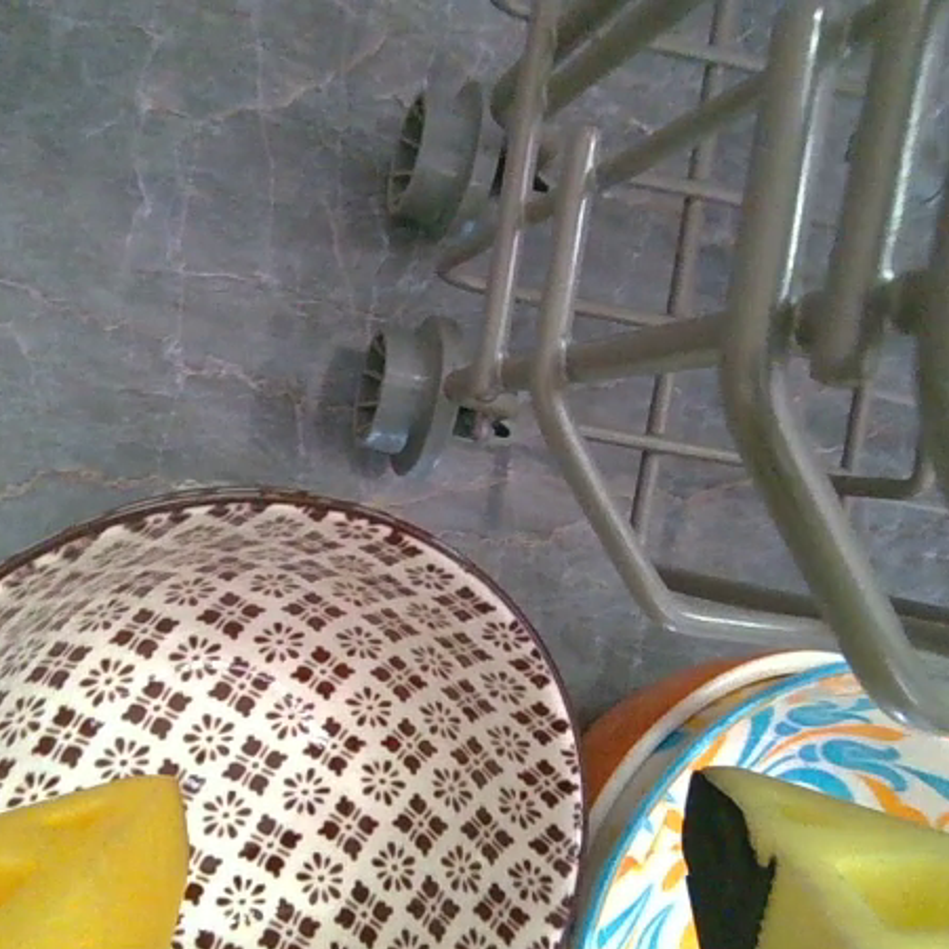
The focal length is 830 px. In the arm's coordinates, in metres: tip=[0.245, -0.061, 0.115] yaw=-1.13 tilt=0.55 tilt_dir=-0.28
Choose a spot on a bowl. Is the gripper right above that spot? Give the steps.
Bowl: at (350, 703)
Spot straight below the gripper: (286, 661)
Gap right in the image ~ 0.013 m
Gap up in the image ~ -0.010 m
Image right, in the arm's axes = (cos(yaw), sin(yaw)) = (cos(-1.13), sin(-1.13)) = (0.427, -0.904)
Image up, in the arm's axes = (-sin(yaw), cos(yaw)) = (0.904, 0.427)
Move = gap right * image right + gap up * image up = 0.013 * (0.427, -0.904) + (-0.010) * (0.904, 0.427) = (-0.003, -0.016) m
New position = tip + move = (0.245, -0.061) + (-0.003, -0.016) = (0.242, -0.077) m
Length of the move = sqrt((-0.003)**2 + (-0.016)**2) = 0.016 m
Lined up (within 0.02 m)? 0.016 < 0.02, so yes
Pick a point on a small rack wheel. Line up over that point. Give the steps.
Small rack wheel: at (400, 415)
Spot straight below the gripper: (286, 661)
Gap right in the image ~ 0.025 m
Gap up in the image ~ 0.050 m
Image right, in the arm's axes = (cos(yaw), sin(yaw)) = (cos(-1.13), sin(-1.13)) = (0.427, -0.904)
Image up, in the arm's axes = (-sin(yaw), cos(yaw)) = (0.904, 0.427)
Move = gap right * image right + gap up * image up = 0.025 * (0.427, -0.904) + 0.050 * (0.904, 0.427) = (0.056, -0.001) m
New position = tip + move = (0.245, -0.061) + (0.056, -0.001) = (0.301, -0.062) m
Length of the move = sqrt(0.056**2 + (-0.001)**2) = 0.056 m
Lined up before the move (within 0.02 m)? 0.056 >= 0.02, so no
